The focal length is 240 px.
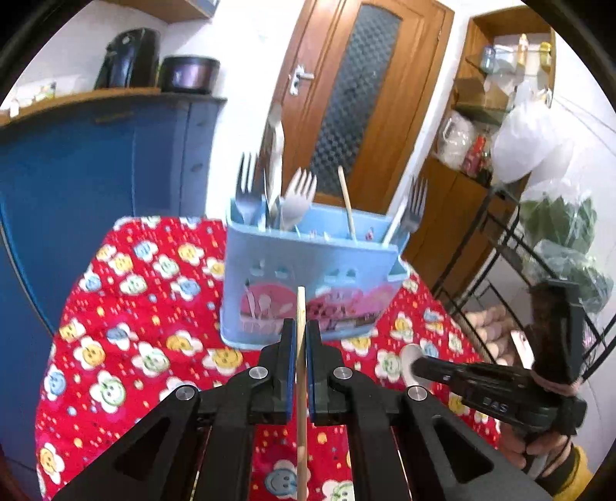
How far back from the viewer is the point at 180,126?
2.453ft

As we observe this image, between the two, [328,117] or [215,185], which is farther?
[215,185]

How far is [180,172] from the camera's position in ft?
3.00

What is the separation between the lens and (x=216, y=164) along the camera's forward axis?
129.5 centimetres

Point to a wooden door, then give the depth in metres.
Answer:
(362,97), 1.057 metres

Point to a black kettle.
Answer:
[128,57]

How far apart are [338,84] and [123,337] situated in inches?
54.75

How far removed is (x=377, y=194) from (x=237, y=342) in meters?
1.38

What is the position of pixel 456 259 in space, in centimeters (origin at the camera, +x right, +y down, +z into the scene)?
(36.7, -1.2, 48.6)

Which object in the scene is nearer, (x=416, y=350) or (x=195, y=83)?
(x=416, y=350)

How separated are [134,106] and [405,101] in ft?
4.37

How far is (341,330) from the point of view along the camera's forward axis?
260 mm

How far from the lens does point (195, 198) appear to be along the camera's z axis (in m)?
1.21

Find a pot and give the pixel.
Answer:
(191, 73)

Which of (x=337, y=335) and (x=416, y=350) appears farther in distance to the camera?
(x=337, y=335)

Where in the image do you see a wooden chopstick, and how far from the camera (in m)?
(301,308), 0.135 m

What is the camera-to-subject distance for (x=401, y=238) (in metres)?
0.26

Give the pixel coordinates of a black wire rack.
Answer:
[511, 258]

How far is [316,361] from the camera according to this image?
0.09 m

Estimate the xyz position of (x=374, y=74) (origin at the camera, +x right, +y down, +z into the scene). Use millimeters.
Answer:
(393, -1053, 967)

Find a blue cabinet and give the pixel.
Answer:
(77, 193)

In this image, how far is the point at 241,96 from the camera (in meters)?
1.05

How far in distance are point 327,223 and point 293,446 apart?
0.706 ft
